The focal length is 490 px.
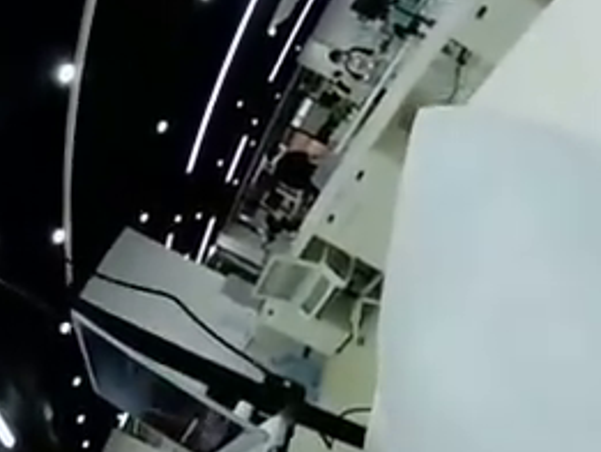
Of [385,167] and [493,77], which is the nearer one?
[493,77]

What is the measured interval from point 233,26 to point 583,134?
16.984 ft

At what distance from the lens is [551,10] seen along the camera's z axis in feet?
2.581

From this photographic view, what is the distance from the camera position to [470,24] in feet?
6.760

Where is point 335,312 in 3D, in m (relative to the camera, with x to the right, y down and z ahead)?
(0.251, 0.630, 3.513)

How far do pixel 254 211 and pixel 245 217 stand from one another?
0.142 m

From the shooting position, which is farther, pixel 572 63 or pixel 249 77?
pixel 249 77

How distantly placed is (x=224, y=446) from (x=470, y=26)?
212.5 cm

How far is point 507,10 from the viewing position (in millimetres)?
1934

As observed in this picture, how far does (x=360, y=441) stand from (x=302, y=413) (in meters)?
0.098

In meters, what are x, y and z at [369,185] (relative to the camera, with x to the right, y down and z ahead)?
(0.380, -0.230, 2.717)

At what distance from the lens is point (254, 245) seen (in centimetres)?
606.1

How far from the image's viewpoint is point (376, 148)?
8.745ft

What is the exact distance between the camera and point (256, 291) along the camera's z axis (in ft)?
11.683

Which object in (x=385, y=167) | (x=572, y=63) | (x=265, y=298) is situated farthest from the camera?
(x=265, y=298)

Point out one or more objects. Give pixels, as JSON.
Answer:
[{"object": "raised page", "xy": [569, 372]}]

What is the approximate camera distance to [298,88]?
20.215 feet

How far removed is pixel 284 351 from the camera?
4289 millimetres
